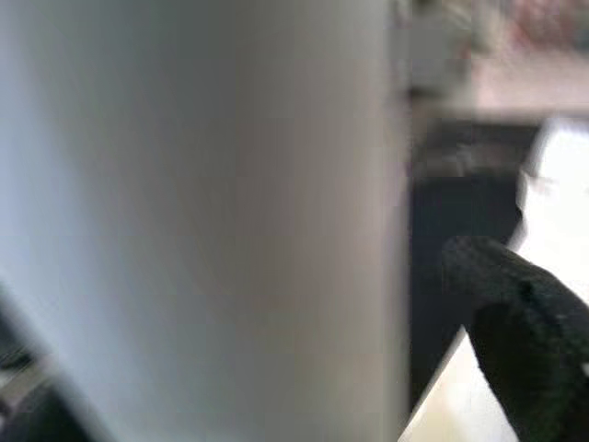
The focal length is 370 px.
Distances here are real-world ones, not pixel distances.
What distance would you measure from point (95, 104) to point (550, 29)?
107.8 cm

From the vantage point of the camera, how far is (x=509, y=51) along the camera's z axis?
0.870 m

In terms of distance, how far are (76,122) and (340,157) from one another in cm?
2.9

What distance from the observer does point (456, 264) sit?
82 millimetres

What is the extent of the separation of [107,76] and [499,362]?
0.081 metres

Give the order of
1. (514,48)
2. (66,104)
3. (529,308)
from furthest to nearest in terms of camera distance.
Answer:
(514,48), (529,308), (66,104)

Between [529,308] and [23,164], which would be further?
[529,308]

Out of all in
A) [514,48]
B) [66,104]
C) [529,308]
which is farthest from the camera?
[514,48]

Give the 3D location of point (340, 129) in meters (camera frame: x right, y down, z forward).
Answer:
(0.005, -0.011, 0.045)

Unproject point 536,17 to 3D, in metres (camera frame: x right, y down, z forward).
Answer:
(0.543, -0.452, 0.837)

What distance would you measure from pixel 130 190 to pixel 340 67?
4.0cm

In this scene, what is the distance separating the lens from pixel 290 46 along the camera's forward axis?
0.056 m

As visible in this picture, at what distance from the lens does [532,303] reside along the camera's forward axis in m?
0.061

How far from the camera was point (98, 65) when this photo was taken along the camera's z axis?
52 mm

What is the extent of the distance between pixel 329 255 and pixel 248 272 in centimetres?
1.0

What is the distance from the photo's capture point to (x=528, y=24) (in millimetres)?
846

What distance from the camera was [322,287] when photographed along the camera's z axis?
0.155ft

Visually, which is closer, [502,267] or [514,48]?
[502,267]

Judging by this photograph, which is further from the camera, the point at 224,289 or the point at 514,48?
the point at 514,48

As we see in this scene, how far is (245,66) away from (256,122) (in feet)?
0.062

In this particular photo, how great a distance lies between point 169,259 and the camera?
0.145ft

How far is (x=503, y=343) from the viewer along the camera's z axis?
0.067 metres

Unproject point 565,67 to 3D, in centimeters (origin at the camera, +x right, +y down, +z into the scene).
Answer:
(61.3, -34.1, 84.3)
